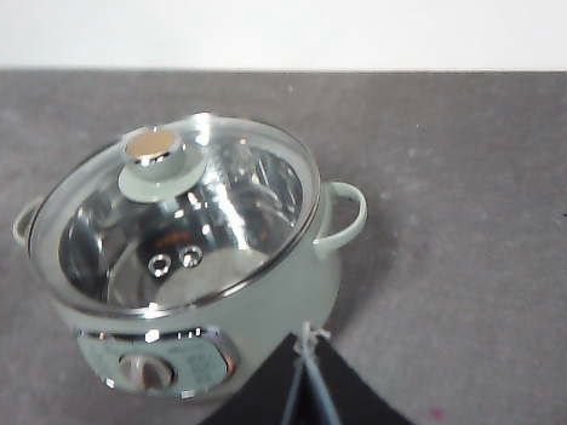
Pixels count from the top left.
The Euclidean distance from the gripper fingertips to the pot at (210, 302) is 9.6 in.
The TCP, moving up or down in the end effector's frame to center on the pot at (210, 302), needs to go 3.9 in down.
